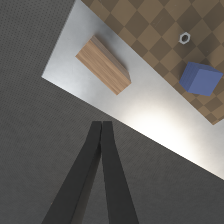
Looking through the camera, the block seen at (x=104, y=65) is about 23.3 centimeters away.
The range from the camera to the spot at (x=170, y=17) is 24.0 centimeters.
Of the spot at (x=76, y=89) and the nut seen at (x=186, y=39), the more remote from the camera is the spot at (x=76, y=89).
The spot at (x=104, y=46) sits 26.1 centimeters from the camera.
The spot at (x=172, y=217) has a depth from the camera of 208.0 centimeters.
